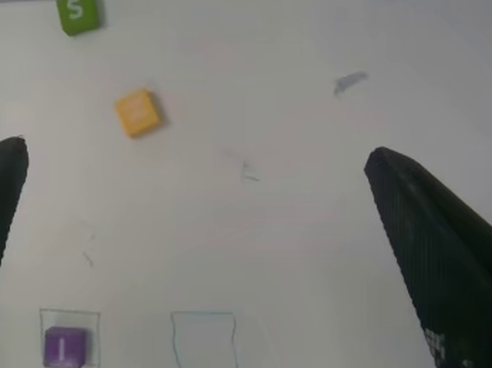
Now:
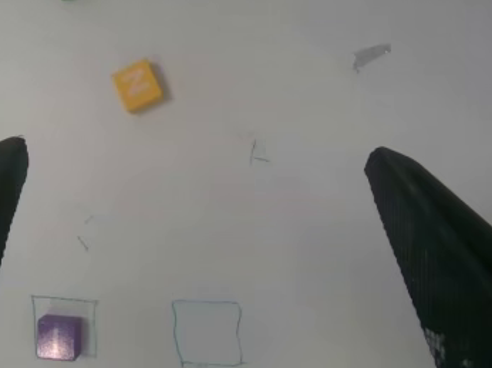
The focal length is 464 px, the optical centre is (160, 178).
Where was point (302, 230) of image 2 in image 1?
[291, 244]
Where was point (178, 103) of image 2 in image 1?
[175, 127]
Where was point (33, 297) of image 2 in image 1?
[41, 310]
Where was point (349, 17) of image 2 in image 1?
[328, 48]
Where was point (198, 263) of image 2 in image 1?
[194, 276]
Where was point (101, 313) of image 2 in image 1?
[104, 324]
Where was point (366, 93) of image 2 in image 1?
[346, 116]
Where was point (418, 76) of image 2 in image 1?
[394, 99]
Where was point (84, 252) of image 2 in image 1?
[89, 266]
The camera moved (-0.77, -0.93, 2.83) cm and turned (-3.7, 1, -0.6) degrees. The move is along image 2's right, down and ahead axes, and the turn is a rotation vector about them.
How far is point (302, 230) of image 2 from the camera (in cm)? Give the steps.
In image 1: (291, 244)
Lens distortion: small
With the camera's turn undone = (291, 244) rotated by (3.7, -1, 0.6) degrees = (281, 215)
Parallax in x = 281 − 302 = -21 px
Pixels from centre = 281 − 160 = 121 px
Depth = (focal length × move right − pixels from centre × move ahead) / parallax = (464 × (-0.77) − 121 × 2.83) / (-21) = (-357.28 − 342.43) / (-21) = -699.71 / (-21) = 33.3 cm
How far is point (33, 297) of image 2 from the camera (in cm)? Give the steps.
In image 1: (41, 310)
Lens distortion: small
With the camera's turn undone = (41, 310) rotated by (3.7, -1, 0.6) degrees = (33, 277)
Parallax in y = 277 − 297 = -20 px
Pixels from centre = 277 − 178 = 99 px
Depth = (focal length × move down − pixels from centre × move ahead) / parallax = (464 × (-0.93) − 99 × 2.83) / (-20) = (-431.52 − 280.17) / (-20) = -711.69 / (-20) = 35.6 cm
